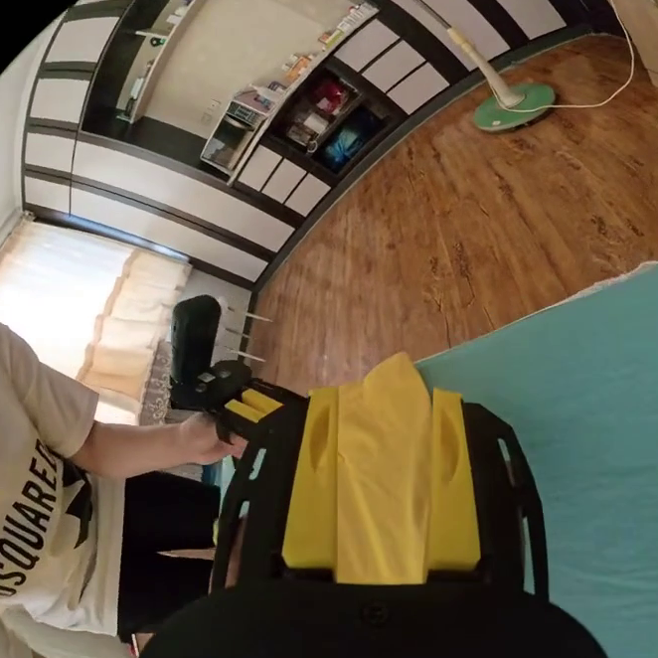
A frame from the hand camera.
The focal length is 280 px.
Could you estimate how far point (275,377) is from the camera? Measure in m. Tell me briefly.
It's about 2.540 meters away.

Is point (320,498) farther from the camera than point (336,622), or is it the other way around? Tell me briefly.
I'd go with point (320,498).

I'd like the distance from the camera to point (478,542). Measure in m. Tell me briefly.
The depth is 0.047 meters.

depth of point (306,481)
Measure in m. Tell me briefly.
0.071 meters, roughly.

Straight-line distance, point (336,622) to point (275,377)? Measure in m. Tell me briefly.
Straight line: 2.583 meters.

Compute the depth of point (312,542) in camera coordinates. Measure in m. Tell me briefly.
Somewhere near 0.054 meters.

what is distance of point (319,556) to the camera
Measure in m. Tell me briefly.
Roughly 0.051 meters from the viewpoint.

